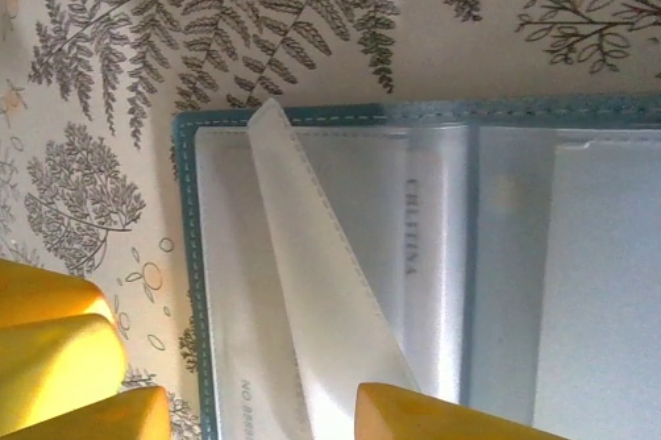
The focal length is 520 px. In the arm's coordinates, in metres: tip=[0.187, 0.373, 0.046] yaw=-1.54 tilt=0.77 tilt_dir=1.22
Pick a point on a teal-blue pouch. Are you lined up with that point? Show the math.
Teal-blue pouch: pixel (450, 117)
Going straight down, the gripper lands at: (300, 387)
Error right in the image ≈ 0.022 m
Error up in the image ≈ 0.052 m
Image right, in the arm's axes = (cos(yaw), sin(yaw)) = (cos(-1.54), sin(-1.54)) = (0.031, -1.000)
Image up, in the arm's axes = (-sin(yaw), cos(yaw)) = (1.000, 0.031)
Move = error right × image right + error up × image up = 0.022 × (0.031, -1.000) + 0.052 × (1.000, 0.031) = (0.053, -0.020) m
Goal = tip + move = (0.187, 0.373) + (0.053, -0.020) = (0.240, 0.353) m
Length of the move = √(0.053² + (-0.020)²) = 0.057 m
Lined up (within 0.02 m)? 0.057 ≥ 0.02, so no
